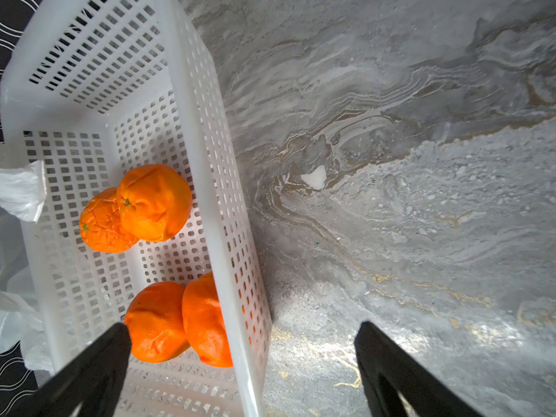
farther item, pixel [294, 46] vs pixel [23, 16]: Pixel [23, 16].
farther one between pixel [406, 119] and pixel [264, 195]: Pixel [264, 195].
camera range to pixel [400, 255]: 8 inches.
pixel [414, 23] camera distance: 7 inches.
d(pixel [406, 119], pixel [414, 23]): 2 inches.
